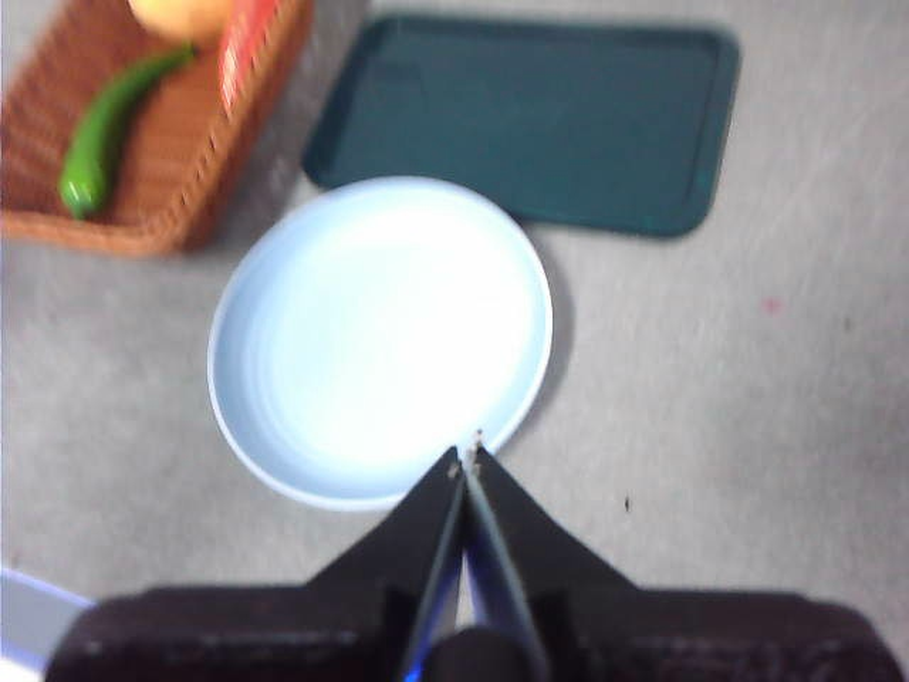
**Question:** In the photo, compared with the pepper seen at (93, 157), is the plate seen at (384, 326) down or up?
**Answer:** down

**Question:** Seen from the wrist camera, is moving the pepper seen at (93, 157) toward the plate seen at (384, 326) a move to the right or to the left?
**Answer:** right

